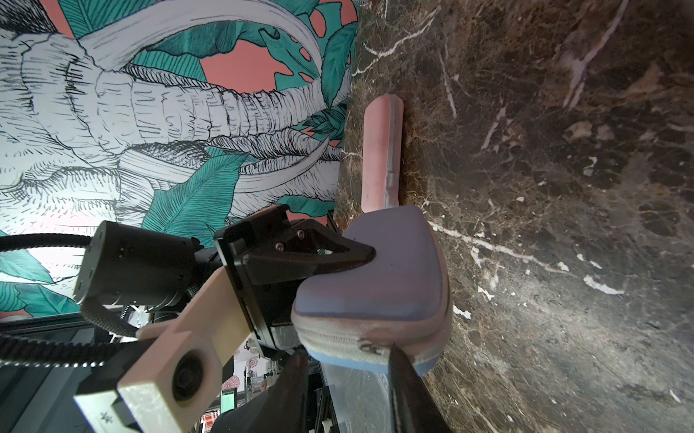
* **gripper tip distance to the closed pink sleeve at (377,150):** 32 centimetres
